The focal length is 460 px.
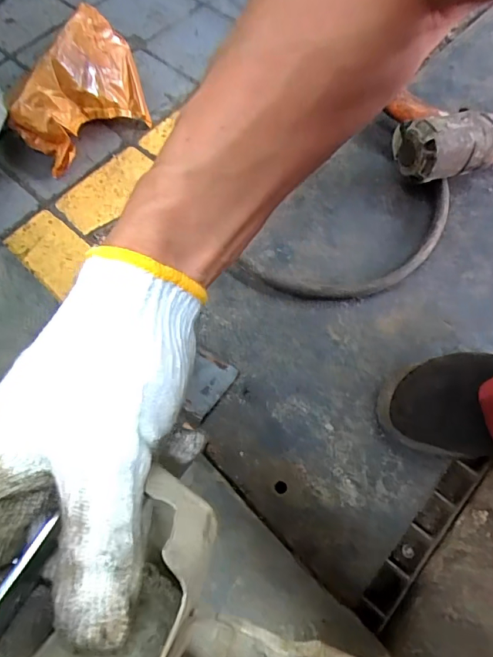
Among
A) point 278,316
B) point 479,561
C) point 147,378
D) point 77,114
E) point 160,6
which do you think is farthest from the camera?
point 160,6

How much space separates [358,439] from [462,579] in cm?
15.4

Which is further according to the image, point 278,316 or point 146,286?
point 278,316

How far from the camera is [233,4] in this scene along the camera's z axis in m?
0.78

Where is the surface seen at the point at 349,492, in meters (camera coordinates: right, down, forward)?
(0.104, 0.166, 0.463)

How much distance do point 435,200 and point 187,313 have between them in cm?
51.4

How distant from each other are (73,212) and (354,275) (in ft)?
1.25

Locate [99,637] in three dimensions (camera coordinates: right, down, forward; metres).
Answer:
(-0.048, 0.102, 0.152)

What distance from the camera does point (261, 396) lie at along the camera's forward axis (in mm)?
515

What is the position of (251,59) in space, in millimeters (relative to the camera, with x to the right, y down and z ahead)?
(3, -127, 216)

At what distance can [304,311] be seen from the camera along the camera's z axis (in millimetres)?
561

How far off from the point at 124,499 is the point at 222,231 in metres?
0.12

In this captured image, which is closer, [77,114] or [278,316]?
[278,316]

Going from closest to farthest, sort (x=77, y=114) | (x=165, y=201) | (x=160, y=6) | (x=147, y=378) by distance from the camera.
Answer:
(x=147, y=378)
(x=165, y=201)
(x=77, y=114)
(x=160, y=6)

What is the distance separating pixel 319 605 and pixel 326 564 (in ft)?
0.12

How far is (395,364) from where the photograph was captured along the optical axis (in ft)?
1.71

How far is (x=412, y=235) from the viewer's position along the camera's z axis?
0.59 m

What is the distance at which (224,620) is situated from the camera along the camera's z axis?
0.19m

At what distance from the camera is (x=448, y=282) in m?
0.57

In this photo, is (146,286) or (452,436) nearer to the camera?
(146,286)

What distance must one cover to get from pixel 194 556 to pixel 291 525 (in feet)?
1.05

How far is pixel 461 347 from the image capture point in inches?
20.59

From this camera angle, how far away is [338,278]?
57.5 cm
